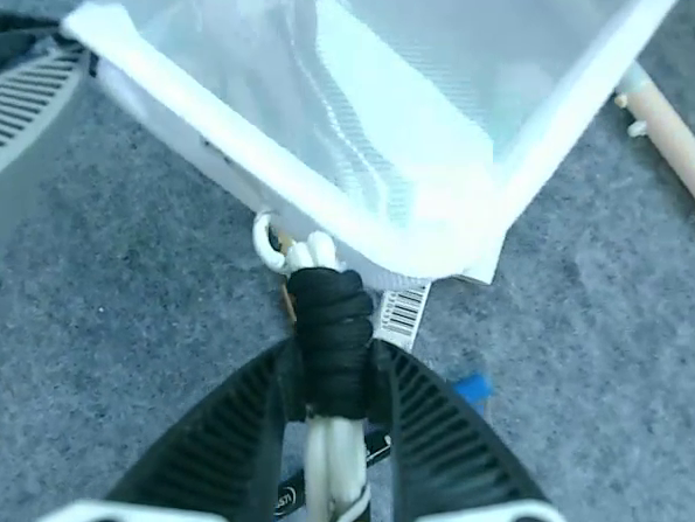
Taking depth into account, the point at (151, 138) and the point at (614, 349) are 0.197m apart.
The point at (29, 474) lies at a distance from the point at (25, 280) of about 0.072m.
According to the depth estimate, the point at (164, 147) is 0.208m from the camera.
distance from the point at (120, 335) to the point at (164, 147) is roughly 0.074m
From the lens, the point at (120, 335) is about 0.204m away.
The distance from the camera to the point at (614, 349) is 0.199m.
